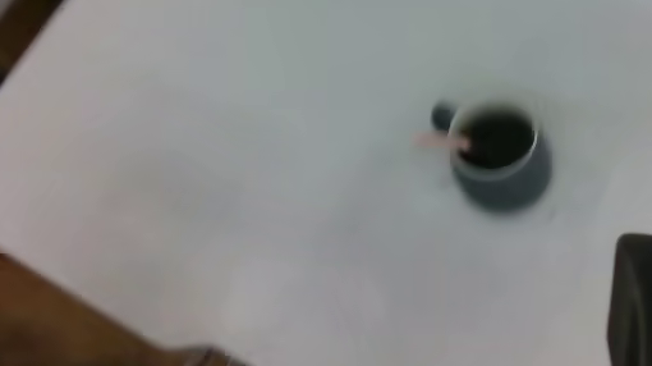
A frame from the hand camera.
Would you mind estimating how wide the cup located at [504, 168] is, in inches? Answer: 3.4 inches
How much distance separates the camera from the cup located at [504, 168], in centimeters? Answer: 67.5 centimeters
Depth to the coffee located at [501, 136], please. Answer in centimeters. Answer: 69.9 centimeters
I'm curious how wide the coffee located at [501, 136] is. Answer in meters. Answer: 0.058 meters
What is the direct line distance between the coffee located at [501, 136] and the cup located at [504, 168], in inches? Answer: 1.4 inches
